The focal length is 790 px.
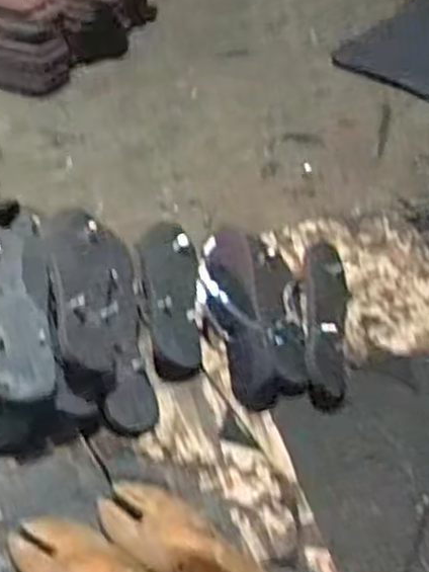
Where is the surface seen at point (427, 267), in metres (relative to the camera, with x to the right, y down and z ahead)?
(0.294, -0.027, 1.123)

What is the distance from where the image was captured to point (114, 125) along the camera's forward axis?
1326 mm

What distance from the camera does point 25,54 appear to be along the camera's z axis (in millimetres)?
1315

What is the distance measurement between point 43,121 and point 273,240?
0.456 meters

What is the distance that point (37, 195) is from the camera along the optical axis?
1.194m

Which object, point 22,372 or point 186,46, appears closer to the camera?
point 22,372

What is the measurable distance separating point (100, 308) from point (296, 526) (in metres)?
0.332

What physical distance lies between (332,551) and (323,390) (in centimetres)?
17.9

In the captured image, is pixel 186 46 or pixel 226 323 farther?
pixel 186 46

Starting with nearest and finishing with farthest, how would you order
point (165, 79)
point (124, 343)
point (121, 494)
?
point (121, 494) < point (124, 343) < point (165, 79)

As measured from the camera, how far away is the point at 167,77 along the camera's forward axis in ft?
4.634

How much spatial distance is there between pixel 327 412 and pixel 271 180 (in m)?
0.465

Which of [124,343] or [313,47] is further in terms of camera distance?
[313,47]

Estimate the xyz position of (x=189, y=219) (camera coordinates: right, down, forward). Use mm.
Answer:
(-39, -104, 1221)

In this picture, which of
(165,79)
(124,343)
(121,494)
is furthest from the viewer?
(165,79)

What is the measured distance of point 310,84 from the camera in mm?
1418

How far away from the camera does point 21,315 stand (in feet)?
2.972

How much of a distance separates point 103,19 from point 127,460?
2.701ft

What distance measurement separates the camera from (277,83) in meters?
1.394

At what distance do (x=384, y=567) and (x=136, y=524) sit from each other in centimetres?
26.2

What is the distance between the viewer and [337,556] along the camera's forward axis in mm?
857

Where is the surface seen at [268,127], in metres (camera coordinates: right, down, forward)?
(0.089, -0.266, 1.319)

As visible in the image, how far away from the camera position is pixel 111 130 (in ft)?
4.315
